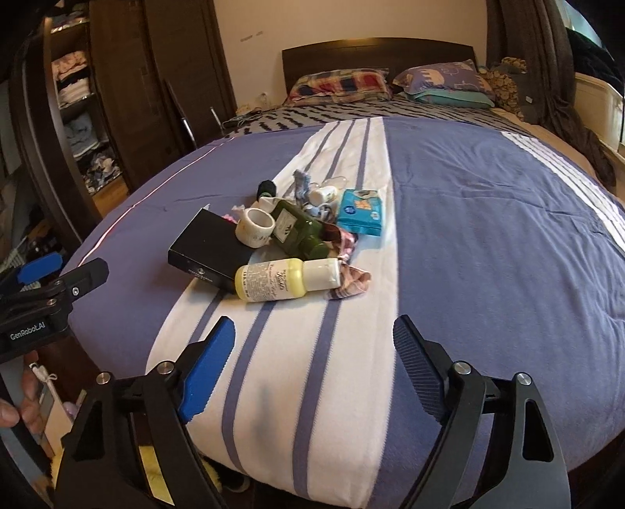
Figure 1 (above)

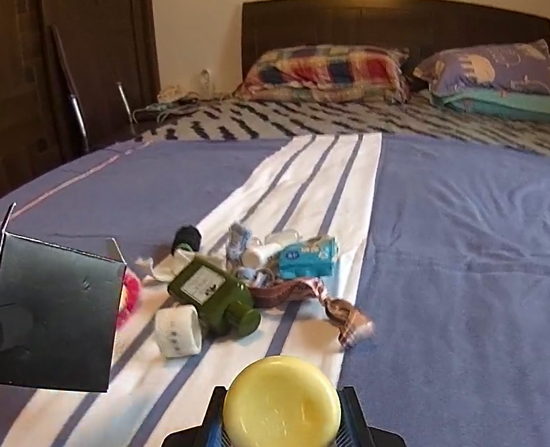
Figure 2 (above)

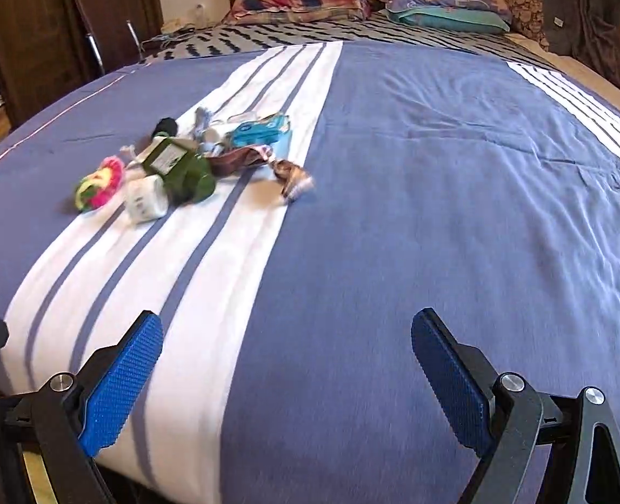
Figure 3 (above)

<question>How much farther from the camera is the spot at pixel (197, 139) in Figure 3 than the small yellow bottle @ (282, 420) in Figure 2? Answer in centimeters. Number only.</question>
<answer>19.8</answer>
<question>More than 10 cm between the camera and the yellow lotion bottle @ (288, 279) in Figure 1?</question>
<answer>yes</answer>
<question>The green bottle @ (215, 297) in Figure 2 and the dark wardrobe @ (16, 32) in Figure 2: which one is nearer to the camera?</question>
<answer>green bottle</answer>
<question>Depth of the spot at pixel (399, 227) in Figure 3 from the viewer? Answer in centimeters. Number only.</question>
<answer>21.1</answer>
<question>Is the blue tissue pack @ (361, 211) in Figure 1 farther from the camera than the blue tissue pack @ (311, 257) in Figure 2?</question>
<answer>no</answer>
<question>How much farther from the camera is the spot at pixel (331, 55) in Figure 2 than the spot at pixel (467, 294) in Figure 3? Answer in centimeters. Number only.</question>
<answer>134.6</answer>
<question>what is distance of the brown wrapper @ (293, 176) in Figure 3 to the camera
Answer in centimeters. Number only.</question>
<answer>23.3</answer>
